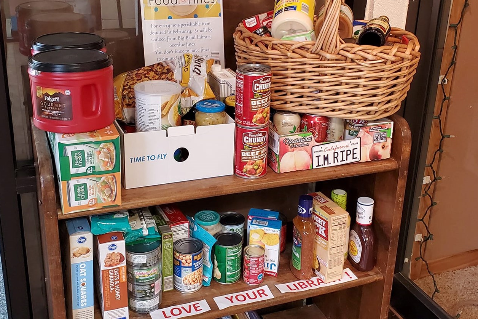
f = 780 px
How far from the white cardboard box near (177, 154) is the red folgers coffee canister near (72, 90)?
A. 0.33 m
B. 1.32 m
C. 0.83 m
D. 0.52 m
A. 0.33 m
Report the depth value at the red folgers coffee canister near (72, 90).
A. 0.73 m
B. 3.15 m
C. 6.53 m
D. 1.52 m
D. 1.52 m
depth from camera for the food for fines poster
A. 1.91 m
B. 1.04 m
A. 1.91 m
